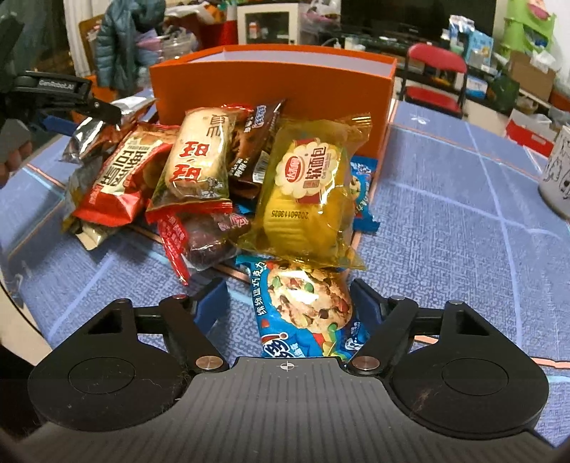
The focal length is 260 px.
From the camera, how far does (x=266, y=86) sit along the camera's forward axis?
23.1cm

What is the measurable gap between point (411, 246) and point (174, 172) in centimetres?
18.1

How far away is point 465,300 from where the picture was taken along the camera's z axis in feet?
0.514

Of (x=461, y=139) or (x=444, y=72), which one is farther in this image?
(x=444, y=72)

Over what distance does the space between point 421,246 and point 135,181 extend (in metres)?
0.227

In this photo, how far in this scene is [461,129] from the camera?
0.389 m

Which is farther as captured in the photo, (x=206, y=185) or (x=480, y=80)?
(x=480, y=80)

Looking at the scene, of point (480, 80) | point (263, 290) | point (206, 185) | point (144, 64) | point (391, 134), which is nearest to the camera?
point (263, 290)

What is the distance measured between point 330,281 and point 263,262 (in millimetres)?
39

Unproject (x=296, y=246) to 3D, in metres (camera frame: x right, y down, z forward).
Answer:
(0.003, 0.012, 0.141)

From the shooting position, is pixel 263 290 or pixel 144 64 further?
pixel 144 64

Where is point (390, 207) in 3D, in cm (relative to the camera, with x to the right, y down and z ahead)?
(8.9, -1.4, 22.7)

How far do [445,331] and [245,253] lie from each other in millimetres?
123

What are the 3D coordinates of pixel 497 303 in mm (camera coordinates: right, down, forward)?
(158, 62, 151)

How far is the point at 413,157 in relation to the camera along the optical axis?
295 mm

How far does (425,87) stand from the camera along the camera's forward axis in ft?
3.880

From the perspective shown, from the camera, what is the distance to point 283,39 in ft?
4.994

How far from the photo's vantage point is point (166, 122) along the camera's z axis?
311mm

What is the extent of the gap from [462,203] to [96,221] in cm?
33.8

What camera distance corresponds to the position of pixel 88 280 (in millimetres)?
163

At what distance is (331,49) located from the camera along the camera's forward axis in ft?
1.061

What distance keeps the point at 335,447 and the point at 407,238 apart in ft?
0.618

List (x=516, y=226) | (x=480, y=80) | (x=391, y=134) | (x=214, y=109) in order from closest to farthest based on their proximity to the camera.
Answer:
(x=214, y=109)
(x=516, y=226)
(x=391, y=134)
(x=480, y=80)
